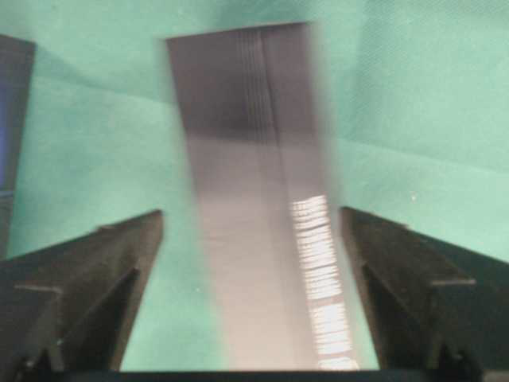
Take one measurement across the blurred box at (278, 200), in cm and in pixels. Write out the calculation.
Actual span ≈ 4.6 cm
Edge pixels: (197, 213), (326, 193)
Span in pixels = √((326 − 197)² + (213 − 193)²) = 131 px
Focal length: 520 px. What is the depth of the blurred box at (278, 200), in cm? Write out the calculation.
Depth = focal length × actual span ÷ span in pixels = 520 × 4.6 ÷ 131 = 18.3 cm
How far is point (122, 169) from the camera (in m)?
0.275
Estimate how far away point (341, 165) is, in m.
0.265
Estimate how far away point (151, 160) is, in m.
0.272
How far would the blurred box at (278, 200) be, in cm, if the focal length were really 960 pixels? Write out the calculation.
Depth = focal length × actual span ÷ span in pixels = 960 × 4.6 ÷ 131 = 33.7 cm
